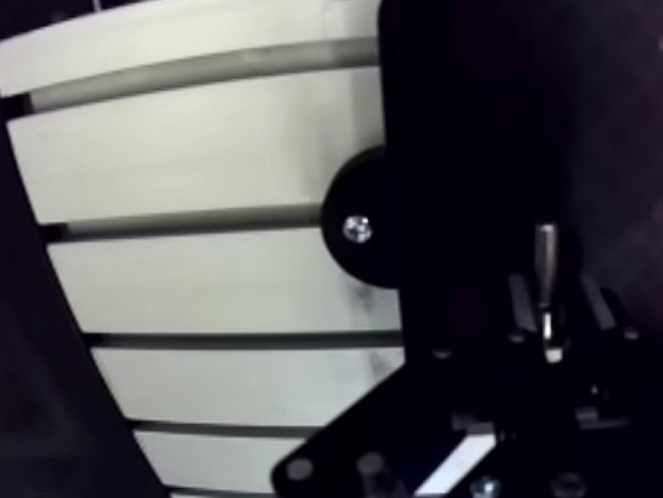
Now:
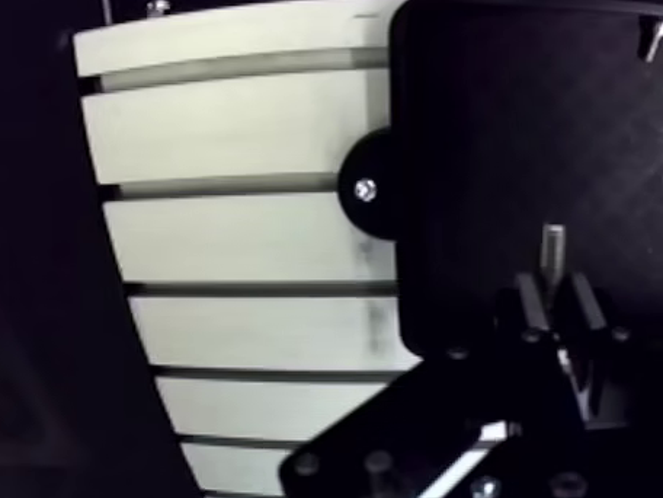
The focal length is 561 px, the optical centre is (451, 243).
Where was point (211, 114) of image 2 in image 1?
[158, 135]
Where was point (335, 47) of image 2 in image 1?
[310, 40]
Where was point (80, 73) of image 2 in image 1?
[2, 92]
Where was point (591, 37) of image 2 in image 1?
[651, 20]
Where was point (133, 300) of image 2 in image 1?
[96, 352]
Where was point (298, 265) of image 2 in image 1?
[282, 314]
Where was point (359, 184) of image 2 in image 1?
[351, 221]
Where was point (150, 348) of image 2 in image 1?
[122, 402]
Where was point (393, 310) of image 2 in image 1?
[399, 360]
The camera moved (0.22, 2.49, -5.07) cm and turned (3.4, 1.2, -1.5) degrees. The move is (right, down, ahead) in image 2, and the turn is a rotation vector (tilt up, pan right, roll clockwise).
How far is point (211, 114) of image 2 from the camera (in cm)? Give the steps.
In image 1: (158, 135)
Lens distortion: too large to triangulate
Depth ≈ 20.7 cm
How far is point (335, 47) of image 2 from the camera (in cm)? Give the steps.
In image 1: (310, 40)
Lens distortion: too large to triangulate
Depth ≈ 19.9 cm
